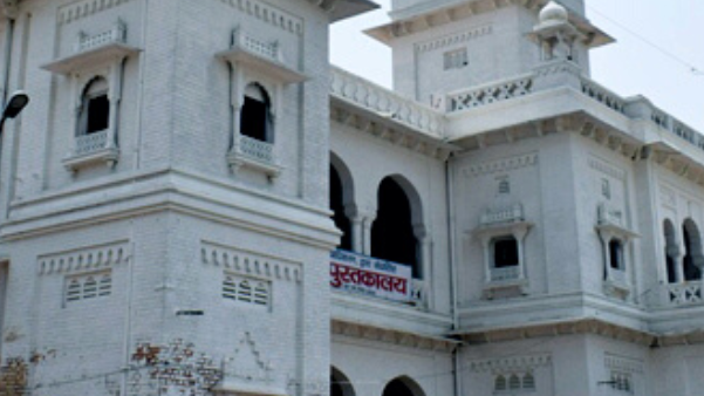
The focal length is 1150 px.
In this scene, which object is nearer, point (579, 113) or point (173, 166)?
point (173, 166)

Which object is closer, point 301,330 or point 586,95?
point 301,330

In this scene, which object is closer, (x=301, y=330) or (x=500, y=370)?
(x=301, y=330)

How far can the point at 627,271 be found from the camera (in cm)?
2661

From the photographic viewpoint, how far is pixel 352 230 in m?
23.9

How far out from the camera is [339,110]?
77.5 ft

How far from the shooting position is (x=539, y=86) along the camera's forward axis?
2601cm

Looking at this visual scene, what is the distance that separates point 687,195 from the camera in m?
30.4

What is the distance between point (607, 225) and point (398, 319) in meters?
5.33

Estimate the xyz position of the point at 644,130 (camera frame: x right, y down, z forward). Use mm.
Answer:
(6950, -1607, 27464)

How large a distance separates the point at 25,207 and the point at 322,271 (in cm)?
502

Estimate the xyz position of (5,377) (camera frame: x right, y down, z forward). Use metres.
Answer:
(-5.43, 2.81, 17.90)

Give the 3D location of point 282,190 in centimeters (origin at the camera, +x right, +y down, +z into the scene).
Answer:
(-114, -13, 1890)

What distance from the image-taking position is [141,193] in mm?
16850

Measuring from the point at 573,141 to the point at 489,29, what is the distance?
23.6 feet

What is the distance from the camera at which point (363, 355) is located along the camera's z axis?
23.0 meters

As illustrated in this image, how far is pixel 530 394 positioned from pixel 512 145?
5587mm

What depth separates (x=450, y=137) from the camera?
87.7ft

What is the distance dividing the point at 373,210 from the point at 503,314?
380cm

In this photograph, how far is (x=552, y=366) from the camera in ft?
81.2

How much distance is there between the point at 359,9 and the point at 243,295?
618cm
